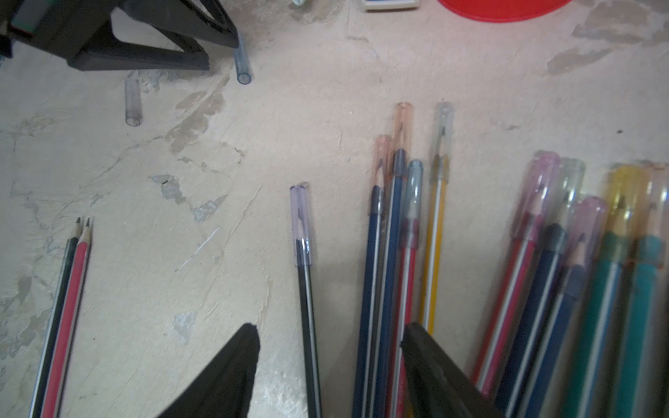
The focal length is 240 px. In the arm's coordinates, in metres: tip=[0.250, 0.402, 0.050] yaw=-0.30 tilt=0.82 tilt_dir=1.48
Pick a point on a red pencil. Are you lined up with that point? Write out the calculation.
Red pencil: pixel (70, 308)
Spot straight below the gripper: (346, 329)
Offset right in the picture ≈ -0.196 m
Offset up in the picture ≈ 0.007 m
Picture right, in the arm's axes = (cos(yaw), sin(yaw)) = (cos(-0.30), sin(-0.30)) = (0.955, -0.296)
Picture up, in the arm's axes = (-sin(yaw), cos(yaw)) = (0.296, 0.955)
Move = offset right · picture right + offset up · picture up = -0.196 · (0.955, -0.296) + 0.007 · (0.296, 0.955) = (-0.185, 0.065) m
Target = tip + move = (0.250, 0.402) + (-0.185, 0.065) = (0.065, 0.467) m
Distance to move = √((-0.185)² + 0.065²) = 0.196 m
Lined up (within 0.02 m)? 0.196 ≥ 0.02, so no
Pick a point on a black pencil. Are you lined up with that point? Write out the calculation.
Black pencil: pixel (70, 244)
Spot straight below the gripper: (346, 329)
Offset right in the picture ≈ -0.211 m
Offset up in the picture ≈ 0.049 m
Picture right, in the arm's axes = (cos(yaw), sin(yaw)) = (cos(-0.30), sin(-0.30)) = (0.955, -0.296)
Picture up, in the arm's axes = (-sin(yaw), cos(yaw)) = (0.296, 0.955)
Move = offset right · picture right + offset up · picture up = -0.211 · (0.955, -0.296) + 0.049 · (0.296, 0.955) = (-0.187, 0.109) m
Target = tip + move = (0.250, 0.402) + (-0.187, 0.109) = (0.063, 0.511) m
Distance to move = √((-0.187)² + 0.109²) = 0.216 m
Lined up (within 0.02 m)? 0.216 ≥ 0.02, so no
